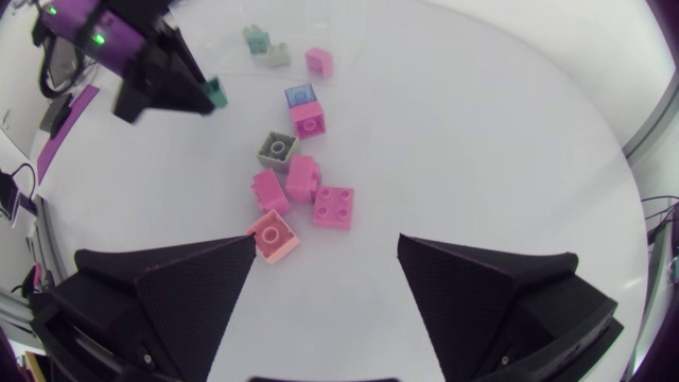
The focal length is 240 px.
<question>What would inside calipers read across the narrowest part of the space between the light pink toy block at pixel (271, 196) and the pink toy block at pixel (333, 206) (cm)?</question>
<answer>2.3</answer>
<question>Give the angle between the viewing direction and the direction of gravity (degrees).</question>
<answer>26</answer>
